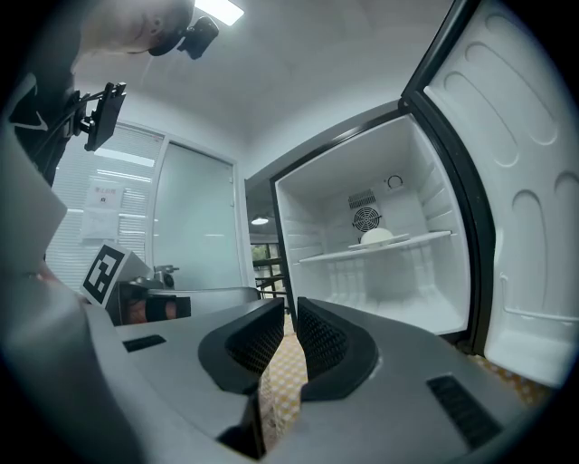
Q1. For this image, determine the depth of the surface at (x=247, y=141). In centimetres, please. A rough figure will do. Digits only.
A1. 199

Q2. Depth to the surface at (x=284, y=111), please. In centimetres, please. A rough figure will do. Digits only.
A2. 157

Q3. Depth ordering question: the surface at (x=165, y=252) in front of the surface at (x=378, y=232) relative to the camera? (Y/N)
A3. N

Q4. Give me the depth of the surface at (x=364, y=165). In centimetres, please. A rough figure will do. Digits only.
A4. 33

